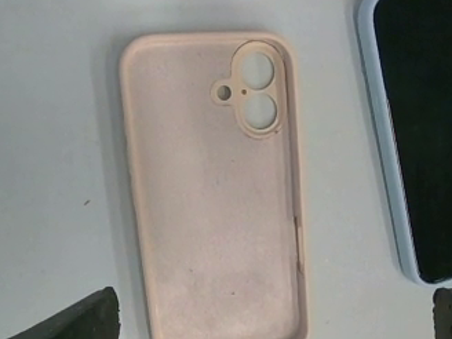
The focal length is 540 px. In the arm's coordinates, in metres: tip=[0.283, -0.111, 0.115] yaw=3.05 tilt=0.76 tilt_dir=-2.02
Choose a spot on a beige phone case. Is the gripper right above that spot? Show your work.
Beige phone case: at (215, 178)
Spot straight below the gripper: (203, 237)
Error right in the image ~ 0.007 m
Error up in the image ~ 0.027 m
Image right, in the arm's axes = (cos(yaw), sin(yaw)) = (cos(3.05), sin(3.05)) = (-0.996, 0.091)
Image up, in the arm's axes = (-sin(yaw), cos(yaw)) = (-0.091, -0.996)
Move = error right * image right + error up * image up = 0.007 * (-0.996, 0.091) + 0.027 * (-0.091, -0.996) = (-0.009, -0.026) m
New position = tip + move = (0.283, -0.111) + (-0.009, -0.026) = (0.274, -0.137) m
Length of the move = sqrt((-0.009)**2 + (-0.026)**2) = 0.028 m
Lined up (within 0.02 m)? 0.028 >= 0.02, so no
